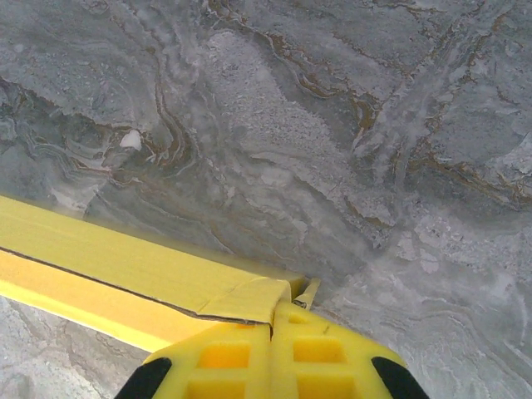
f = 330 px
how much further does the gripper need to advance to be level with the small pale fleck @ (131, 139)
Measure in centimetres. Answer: 21.2 centimetres forward.
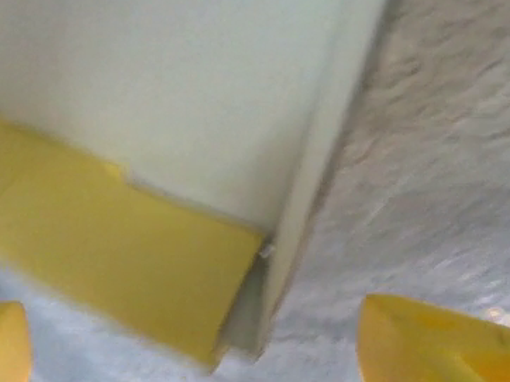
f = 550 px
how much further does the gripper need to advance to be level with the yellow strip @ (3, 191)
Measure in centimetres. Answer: 5.1 centimetres forward.
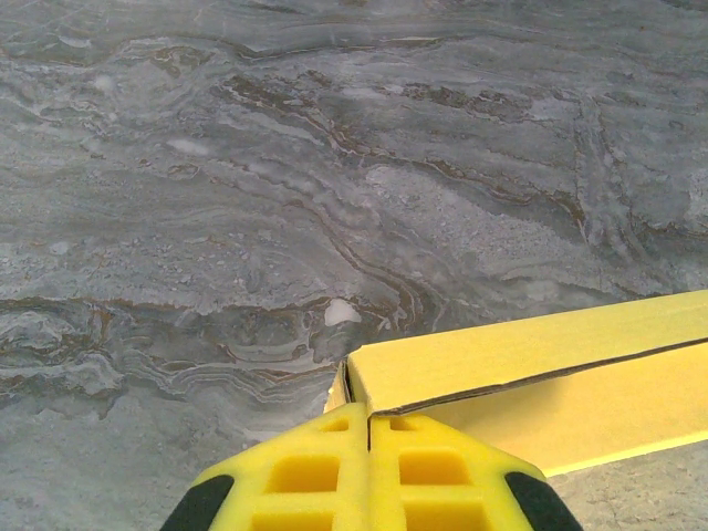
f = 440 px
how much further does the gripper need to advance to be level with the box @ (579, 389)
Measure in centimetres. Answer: 1.6 centimetres forward.
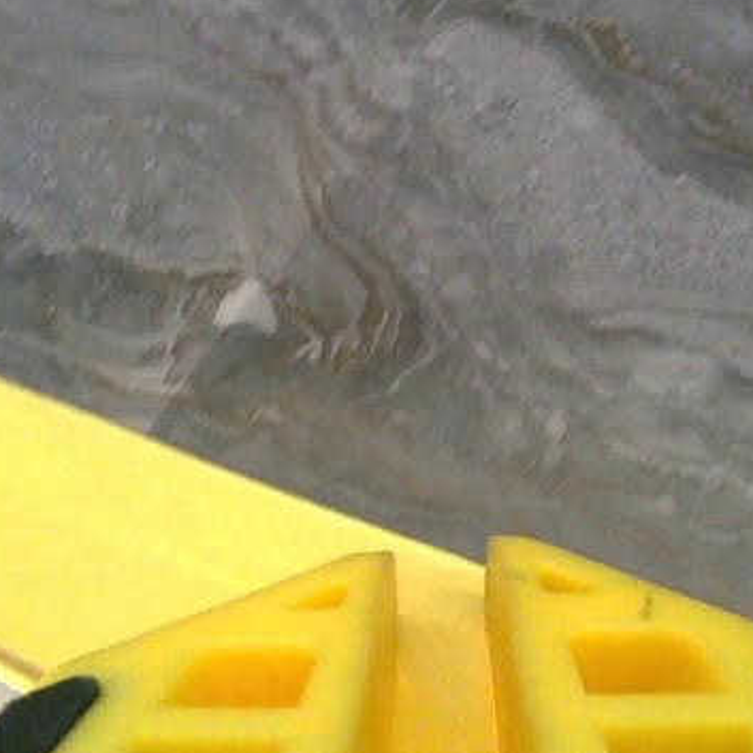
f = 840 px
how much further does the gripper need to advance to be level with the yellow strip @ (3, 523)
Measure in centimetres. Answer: 1.6 centimetres forward.
